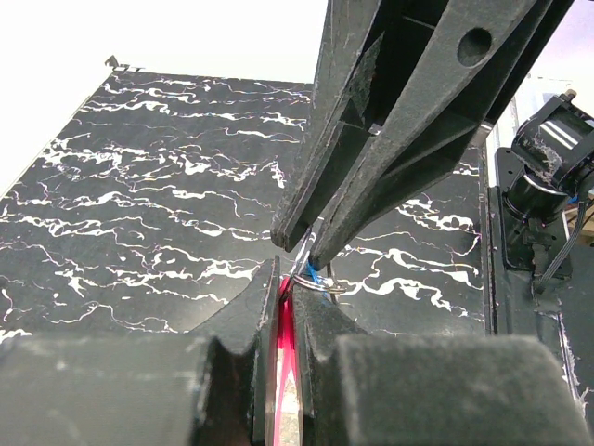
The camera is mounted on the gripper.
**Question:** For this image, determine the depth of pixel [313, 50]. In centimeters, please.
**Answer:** Looks like 65.6 cm.

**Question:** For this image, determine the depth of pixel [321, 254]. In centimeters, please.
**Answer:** Looks like 12.2 cm.

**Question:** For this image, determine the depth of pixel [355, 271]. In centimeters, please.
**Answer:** Looks like 43.7 cm.

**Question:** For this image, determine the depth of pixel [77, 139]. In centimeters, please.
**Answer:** Looks like 63.1 cm.

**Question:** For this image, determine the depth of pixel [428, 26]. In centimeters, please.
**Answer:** Looks like 12.3 cm.

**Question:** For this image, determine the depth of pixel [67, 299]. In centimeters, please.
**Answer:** Looks like 45.1 cm.

